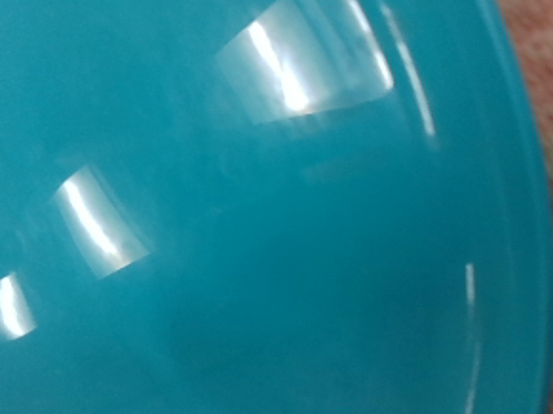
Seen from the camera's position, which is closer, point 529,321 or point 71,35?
point 529,321

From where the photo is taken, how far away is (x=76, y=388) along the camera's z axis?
0.343 ft

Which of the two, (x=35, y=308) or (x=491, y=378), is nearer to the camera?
(x=491, y=378)

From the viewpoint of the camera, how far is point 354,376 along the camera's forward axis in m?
0.082

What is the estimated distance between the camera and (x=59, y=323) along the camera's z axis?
0.103 meters

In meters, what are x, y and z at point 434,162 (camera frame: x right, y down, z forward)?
(0.019, -0.005, 0.072)

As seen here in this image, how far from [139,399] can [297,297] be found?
37 millimetres

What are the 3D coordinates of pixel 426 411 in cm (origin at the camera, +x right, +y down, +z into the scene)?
(2.0, 2.7, 7.8)

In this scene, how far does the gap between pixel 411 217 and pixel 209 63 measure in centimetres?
3.5

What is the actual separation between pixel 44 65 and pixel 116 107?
1.5cm

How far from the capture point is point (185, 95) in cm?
8.4

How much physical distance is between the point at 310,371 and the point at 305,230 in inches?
0.83

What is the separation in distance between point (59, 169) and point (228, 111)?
0.108 feet

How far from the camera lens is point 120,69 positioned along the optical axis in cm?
8.7

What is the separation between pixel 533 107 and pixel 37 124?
0.243 feet

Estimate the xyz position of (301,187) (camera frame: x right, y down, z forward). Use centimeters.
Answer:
(0.3, -0.3, 8.0)

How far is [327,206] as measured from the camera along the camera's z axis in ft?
0.258

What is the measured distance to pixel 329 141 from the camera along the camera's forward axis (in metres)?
0.077

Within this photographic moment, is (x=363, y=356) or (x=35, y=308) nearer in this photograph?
(x=363, y=356)

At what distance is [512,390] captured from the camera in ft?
0.232

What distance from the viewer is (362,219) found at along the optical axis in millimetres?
77
